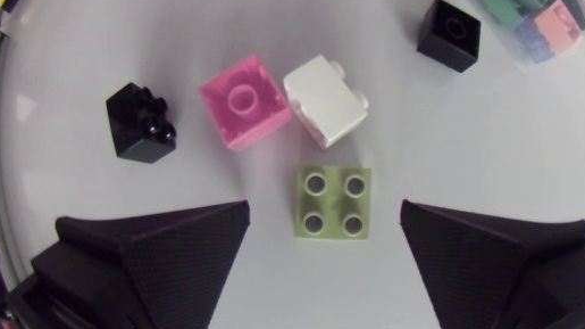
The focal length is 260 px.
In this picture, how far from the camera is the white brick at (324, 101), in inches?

4 inches.

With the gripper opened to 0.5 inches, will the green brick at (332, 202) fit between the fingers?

No.

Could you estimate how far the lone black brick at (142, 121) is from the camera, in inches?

4 inches.

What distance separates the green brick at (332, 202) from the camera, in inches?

4 inches.

